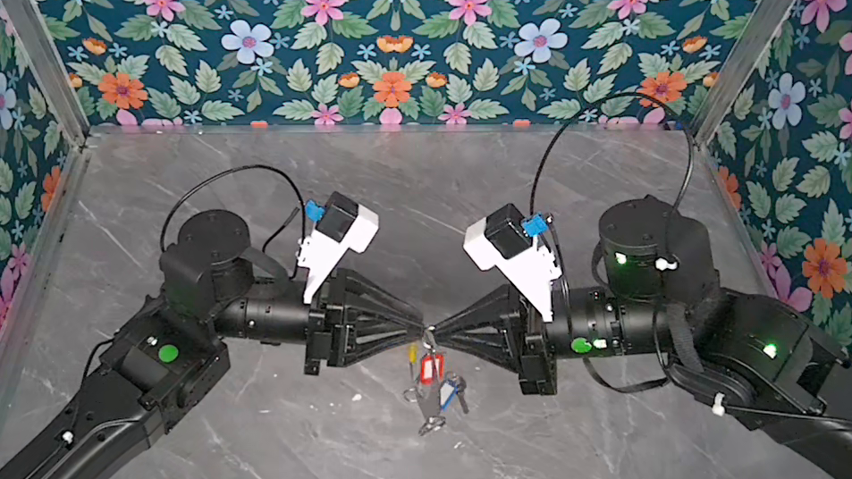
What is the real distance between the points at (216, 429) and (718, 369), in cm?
64.6
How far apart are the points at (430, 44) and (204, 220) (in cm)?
69.9
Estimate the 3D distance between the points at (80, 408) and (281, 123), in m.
0.82
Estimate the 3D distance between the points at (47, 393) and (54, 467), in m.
0.52
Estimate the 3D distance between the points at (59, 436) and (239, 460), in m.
0.43
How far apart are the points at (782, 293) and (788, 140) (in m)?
0.24
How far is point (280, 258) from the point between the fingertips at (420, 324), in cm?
14.0
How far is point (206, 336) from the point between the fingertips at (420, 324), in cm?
18.8
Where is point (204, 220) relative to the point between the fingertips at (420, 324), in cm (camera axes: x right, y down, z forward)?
-18.2, -9.7, -5.3
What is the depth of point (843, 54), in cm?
92.4
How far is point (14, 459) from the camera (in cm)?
45.6
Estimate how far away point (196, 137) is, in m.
1.23
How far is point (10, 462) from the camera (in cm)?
45.5
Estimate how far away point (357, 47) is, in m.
1.13
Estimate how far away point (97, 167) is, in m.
1.18
